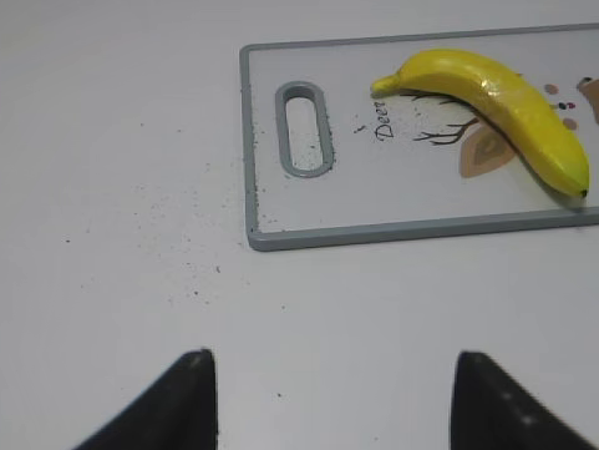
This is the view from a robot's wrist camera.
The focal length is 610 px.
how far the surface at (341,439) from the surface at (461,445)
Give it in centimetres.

Best guess: 24.0 cm.

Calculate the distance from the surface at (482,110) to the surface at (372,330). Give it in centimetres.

20.9 cm or so.

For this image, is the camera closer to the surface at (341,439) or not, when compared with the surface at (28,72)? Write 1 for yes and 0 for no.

1

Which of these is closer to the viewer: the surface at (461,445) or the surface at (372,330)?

The closer one is the surface at (461,445).

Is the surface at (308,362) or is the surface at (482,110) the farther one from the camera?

It's the surface at (482,110).

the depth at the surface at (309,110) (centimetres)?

That's 51.2 cm.

